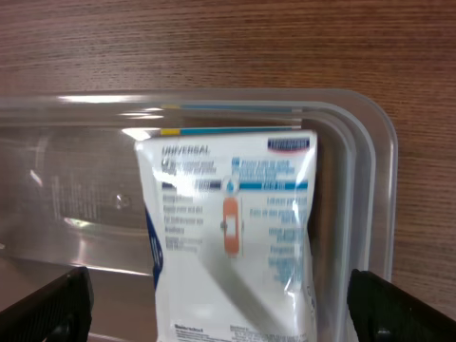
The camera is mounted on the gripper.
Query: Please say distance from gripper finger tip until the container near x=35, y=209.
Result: 222 mm
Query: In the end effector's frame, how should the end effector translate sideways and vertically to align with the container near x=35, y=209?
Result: 159 mm left and 63 mm down
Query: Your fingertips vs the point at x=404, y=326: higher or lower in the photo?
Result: higher
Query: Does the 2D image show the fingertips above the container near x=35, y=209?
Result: no
